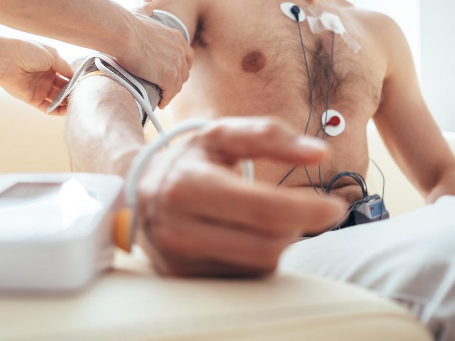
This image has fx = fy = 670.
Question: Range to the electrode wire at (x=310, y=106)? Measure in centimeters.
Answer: 125.3cm

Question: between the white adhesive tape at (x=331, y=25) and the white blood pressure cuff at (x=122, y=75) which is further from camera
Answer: the white adhesive tape

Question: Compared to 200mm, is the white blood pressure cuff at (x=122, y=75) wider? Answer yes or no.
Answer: no

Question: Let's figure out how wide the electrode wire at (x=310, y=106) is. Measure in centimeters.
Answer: 0.3cm

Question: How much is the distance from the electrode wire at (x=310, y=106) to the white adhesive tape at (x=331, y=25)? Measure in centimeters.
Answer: 21.1cm

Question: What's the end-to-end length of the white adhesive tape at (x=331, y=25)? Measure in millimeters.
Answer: 132mm

